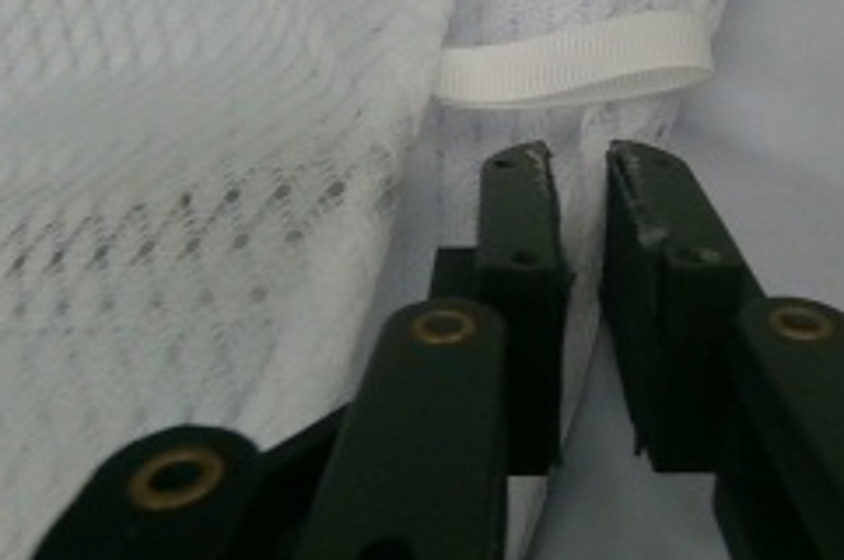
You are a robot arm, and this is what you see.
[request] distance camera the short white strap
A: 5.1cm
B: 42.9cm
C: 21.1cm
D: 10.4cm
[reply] D
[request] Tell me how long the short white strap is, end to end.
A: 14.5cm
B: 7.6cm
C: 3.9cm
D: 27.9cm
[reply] C
